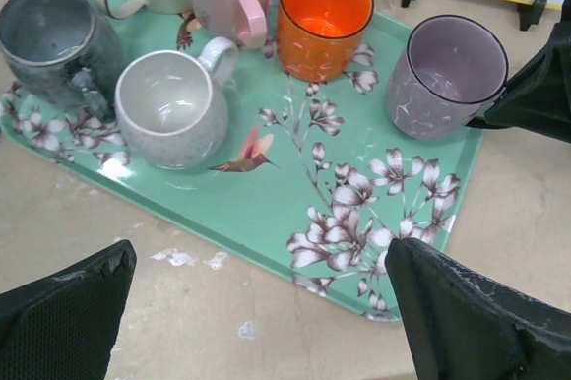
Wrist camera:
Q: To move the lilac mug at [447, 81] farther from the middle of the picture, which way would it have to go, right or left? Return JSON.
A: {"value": "right"}
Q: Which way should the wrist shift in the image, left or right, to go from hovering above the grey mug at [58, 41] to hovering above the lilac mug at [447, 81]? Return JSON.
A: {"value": "right"}
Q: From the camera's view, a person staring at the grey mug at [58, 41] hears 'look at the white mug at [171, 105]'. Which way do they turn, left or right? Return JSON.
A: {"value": "right"}
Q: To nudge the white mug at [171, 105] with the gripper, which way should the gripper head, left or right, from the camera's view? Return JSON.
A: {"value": "left"}
